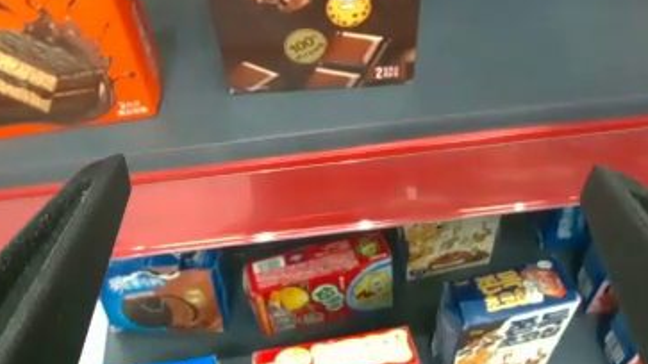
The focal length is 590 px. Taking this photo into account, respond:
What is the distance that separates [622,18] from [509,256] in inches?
14.21

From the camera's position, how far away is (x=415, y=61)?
0.27 m

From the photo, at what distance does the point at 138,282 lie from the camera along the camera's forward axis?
547mm

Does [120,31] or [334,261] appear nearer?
[120,31]

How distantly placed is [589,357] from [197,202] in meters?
0.46

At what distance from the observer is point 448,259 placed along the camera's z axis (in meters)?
0.60

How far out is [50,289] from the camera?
0.09 m

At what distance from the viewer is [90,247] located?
0.344ft

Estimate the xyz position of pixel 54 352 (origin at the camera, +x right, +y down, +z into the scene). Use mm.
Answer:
(-42, 27, 90)

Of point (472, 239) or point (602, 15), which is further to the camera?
point (472, 239)

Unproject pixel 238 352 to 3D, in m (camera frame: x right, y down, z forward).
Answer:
(-0.086, 0.171, 0.581)

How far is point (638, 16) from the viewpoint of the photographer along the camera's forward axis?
0.976 feet

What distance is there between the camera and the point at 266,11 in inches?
8.95

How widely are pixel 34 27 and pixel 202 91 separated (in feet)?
0.23

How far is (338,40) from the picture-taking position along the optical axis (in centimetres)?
24.0

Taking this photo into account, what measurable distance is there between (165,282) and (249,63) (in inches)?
14.06

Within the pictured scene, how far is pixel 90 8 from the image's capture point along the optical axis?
21.2 cm

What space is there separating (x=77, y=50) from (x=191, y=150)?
57mm

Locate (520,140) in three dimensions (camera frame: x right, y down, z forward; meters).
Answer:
(0.081, -0.017, 0.248)
